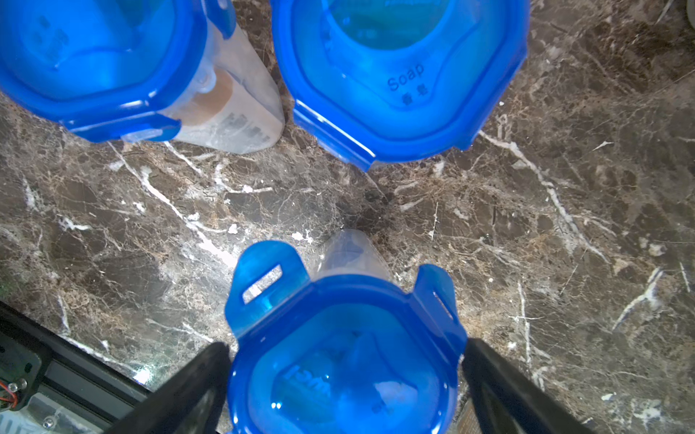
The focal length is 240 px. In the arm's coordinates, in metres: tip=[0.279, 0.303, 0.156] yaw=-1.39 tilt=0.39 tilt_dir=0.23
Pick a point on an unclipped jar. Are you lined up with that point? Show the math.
Unclipped jar: at (346, 383)
Spot straight below the gripper: (347, 354)
Offset right in the picture ≈ 0.000 m
Offset up in the picture ≈ -0.004 m
Picture right, in the arm's axes = (cos(yaw), sin(yaw)) = (cos(-1.39), sin(-1.39)) = (0.180, -0.984)
Picture up, in the arm's axes = (-sin(yaw), cos(yaw)) = (0.984, 0.180)
Move = offset right × picture right + offset up × picture up = 0.000 × (0.180, -0.984) + (-0.004) × (0.984, 0.180) = (-0.004, -0.001) m
New position = tip + move = (0.279, 0.303) + (-0.004, -0.001) = (0.275, 0.302) m
Length of the move = √((-0.004)² + (-0.001)²) = 0.004 m
Lined up (within 0.02 m)? 0.004 < 0.02, so yes
